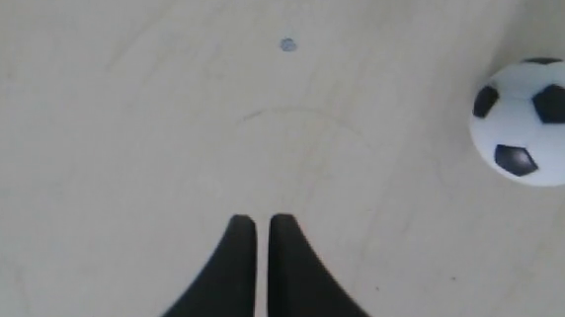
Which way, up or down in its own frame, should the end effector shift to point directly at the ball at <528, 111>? up
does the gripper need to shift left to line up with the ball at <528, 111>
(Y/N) N
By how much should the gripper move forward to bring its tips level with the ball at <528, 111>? 0.6 in
